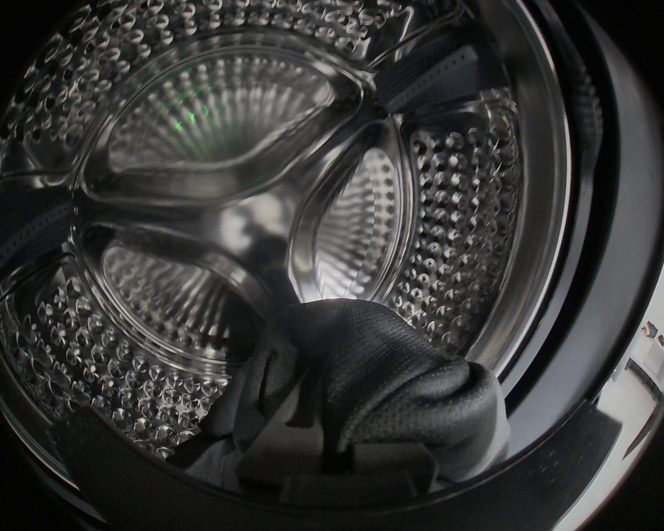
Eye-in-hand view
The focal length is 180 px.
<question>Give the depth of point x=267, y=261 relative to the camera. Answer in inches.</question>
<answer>Around 8.0 inches</answer>
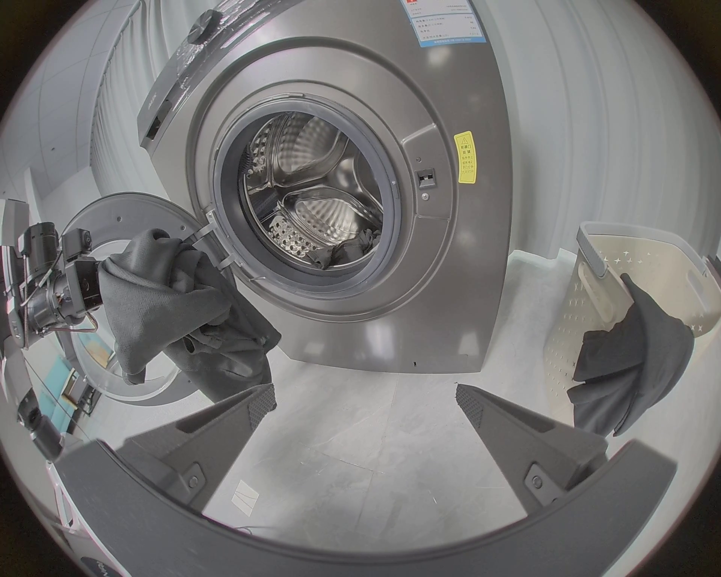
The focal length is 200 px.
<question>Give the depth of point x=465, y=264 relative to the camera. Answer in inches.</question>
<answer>Around 9.7 inches</answer>
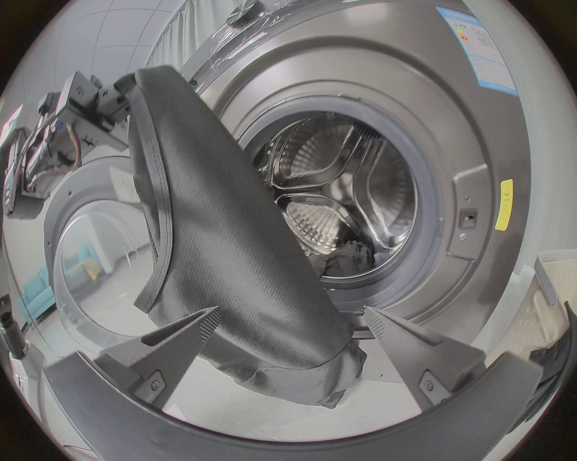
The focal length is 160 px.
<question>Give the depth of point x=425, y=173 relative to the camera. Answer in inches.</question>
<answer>Around 4.5 inches</answer>
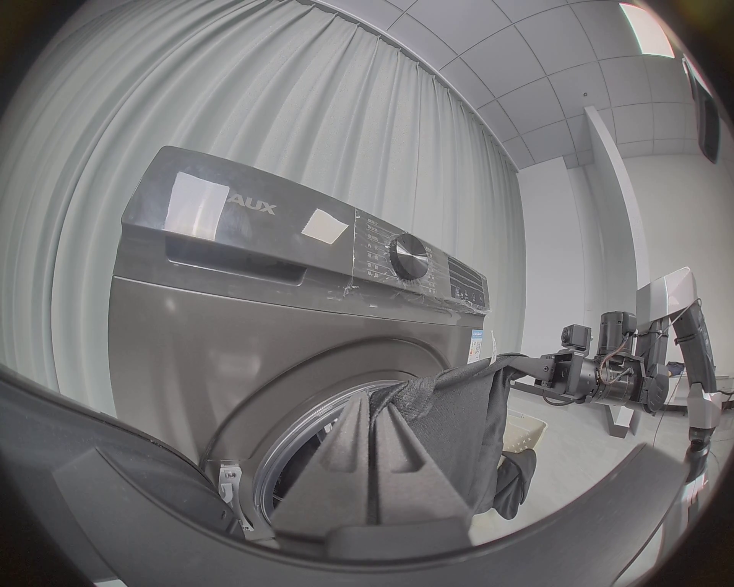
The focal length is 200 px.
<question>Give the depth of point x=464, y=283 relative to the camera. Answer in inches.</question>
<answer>Around 13.5 inches</answer>
